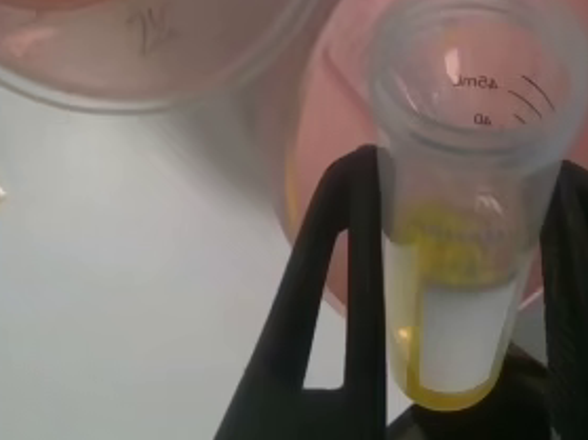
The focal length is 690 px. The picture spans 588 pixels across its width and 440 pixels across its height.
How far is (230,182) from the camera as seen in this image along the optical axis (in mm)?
264

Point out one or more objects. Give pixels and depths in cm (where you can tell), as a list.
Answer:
- tube (477, 95)
- pink bowl (586, 11): 23.5 cm

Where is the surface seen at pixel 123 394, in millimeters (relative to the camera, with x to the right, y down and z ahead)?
(-64, 68, 279)

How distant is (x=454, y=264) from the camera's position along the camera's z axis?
11.7cm

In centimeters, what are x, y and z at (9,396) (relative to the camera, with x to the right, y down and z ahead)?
(-9.8, 6.2, 25.9)

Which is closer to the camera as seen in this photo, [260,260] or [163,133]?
[163,133]

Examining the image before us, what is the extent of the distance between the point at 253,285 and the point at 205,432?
0.071 metres

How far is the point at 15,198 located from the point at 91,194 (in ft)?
0.074

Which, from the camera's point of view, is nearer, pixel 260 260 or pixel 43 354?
pixel 43 354

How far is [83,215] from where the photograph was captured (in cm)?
24.5

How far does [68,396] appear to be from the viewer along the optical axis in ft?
0.884

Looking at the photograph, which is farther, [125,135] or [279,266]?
[279,266]

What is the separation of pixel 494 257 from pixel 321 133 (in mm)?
88

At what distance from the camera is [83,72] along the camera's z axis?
0.226 metres

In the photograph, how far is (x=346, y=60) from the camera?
18.9 cm

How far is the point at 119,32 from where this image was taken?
8.91 inches

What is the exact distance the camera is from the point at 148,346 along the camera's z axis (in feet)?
0.906

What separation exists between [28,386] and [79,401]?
0.065ft
